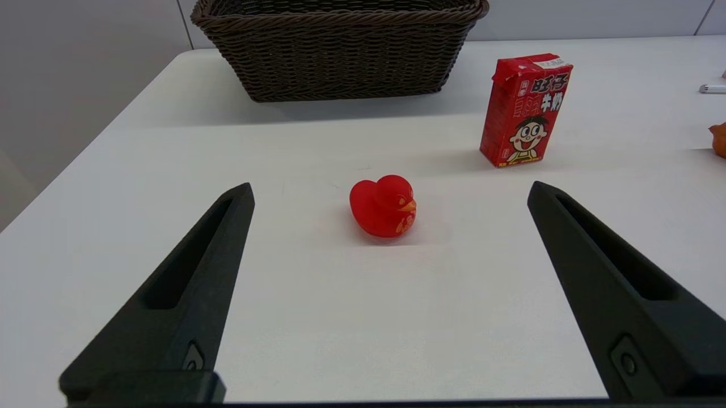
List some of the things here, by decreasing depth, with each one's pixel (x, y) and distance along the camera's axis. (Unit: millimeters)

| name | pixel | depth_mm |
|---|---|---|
| brown wicker basket | [278, 50] | 365 |
| red milk carton | [527, 94] | 279 |
| red rubber duck | [386, 207] | 242 |

